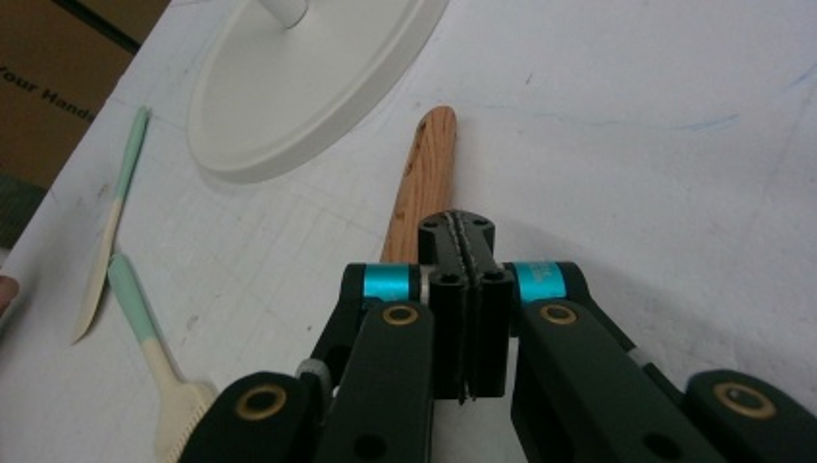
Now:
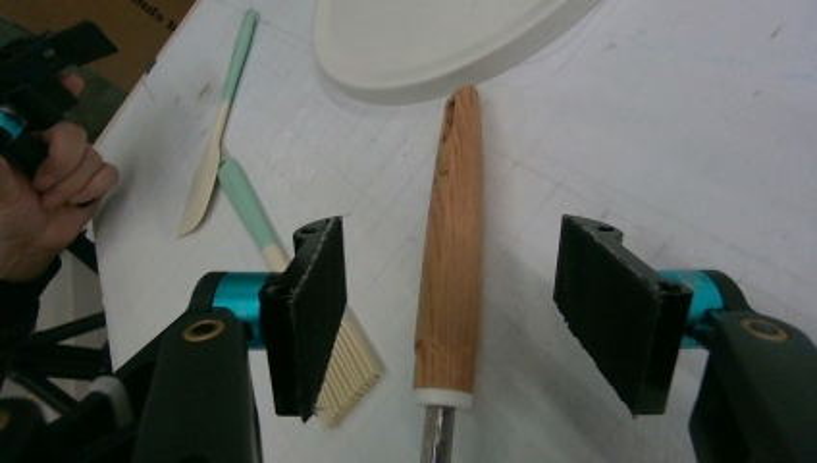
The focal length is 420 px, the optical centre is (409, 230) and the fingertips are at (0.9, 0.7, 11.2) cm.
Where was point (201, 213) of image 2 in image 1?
[91, 315]
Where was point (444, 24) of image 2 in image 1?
[287, 102]
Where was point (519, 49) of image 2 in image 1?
[346, 117]
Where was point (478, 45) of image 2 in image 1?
[312, 118]
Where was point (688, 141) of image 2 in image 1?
[476, 182]
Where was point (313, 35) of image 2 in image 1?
[188, 126]
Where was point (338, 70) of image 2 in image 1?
[208, 156]
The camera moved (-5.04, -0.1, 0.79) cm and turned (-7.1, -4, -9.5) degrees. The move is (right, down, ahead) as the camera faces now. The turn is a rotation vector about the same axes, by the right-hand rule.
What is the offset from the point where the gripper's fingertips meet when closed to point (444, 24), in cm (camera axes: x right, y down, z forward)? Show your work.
Same point in image 1: (287, 102)
Lens distortion: small
Without the rotation = (287, 102) rotated by (7.1, 4, 9.5) degrees = (341, 28)
Disparity in x = 341 - 444 = -103 px
Pixels from centre = 341 - 409 = -68 px
Depth = (focal length × move right - pixels from centre × move ahead) / disparity = (420 × (-5.04) - (-68) × 0.79) / (-103) = (-2116.8 - (-53.72)) / (-103) = -2063.08 / (-103) = 20.0 cm
Right of the camera = (x - centre x) × depth / focal length = (444 - 409) × 20.0 / 420 = 1.7 cm
Down from the camera = (y - centre y) × depth / focal length = (24 - 230) × 20.0 / 420 = -9.8 cm
Offset = (right, down, depth) - fingertips = (1.7, -9.8, 20.0) - (0.9, 0.7, 11.2) = (0.8, -10.5, 8.8) cm
Would closing now pinch that exact spot? no
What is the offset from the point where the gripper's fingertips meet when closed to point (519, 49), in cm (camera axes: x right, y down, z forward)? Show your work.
Same point in image 1: (346, 117)
Lens distortion: small
Without the rotation = (346, 117) rotated by (7.1, 4, 9.5) degrees = (398, 53)
Disparity in x = 398 - 519 = -121 px
Pixels from centre = 398 - 409 = -11 px
Depth = (focal length × move right - pixels from centre × move ahead) / disparity = (420 × (-5.04) - (-11) × 0.79) / (-121) = (-2116.8 - (-8.69)) / (-121) = -2108.11 / (-121) = 17.4 cm
Right of the camera = (x - centre x) × depth / focal length = (519 - 409) × 17.4 / 420 = 4.6 cm
Down from the camera = (y - centre y) × depth / focal length = (49 - 230) × 17.4 / 420 = -7.5 cm
Offset = (right, down, depth) - fingertips = (4.6, -7.5, 17.4) - (0.9, 0.7, 11.2) = (3.7, -8.2, 6.2) cm
Would closing now pinch that exact spot? no
